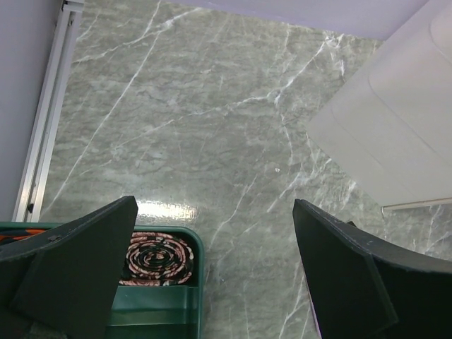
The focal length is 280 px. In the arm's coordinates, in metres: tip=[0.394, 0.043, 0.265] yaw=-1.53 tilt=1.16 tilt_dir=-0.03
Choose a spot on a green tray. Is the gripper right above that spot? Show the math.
Green tray: pixel (162, 312)
Going straight down, the gripper lands at: (190, 230)
Gap right in the image ~ -0.031 m
Gap up in the image ~ -0.106 m
Image right, in the arm's axes = (cos(yaw), sin(yaw)) = (cos(-1.53), sin(-1.53)) = (0.041, -0.999)
Image up, in the arm's axes = (-sin(yaw), cos(yaw)) = (0.999, 0.041)
Move = gap right * image right + gap up * image up = -0.031 * (0.041, -0.999) + (-0.106) * (0.999, 0.041) = (-0.107, 0.027) m
Goal = tip + move = (0.394, 0.043) + (-0.107, 0.027) = (0.287, 0.070) m
Length of the move = sqrt((-0.107)**2 + 0.027**2) = 0.110 m
Lined up (within 0.02 m)? 0.110 >= 0.02, so no
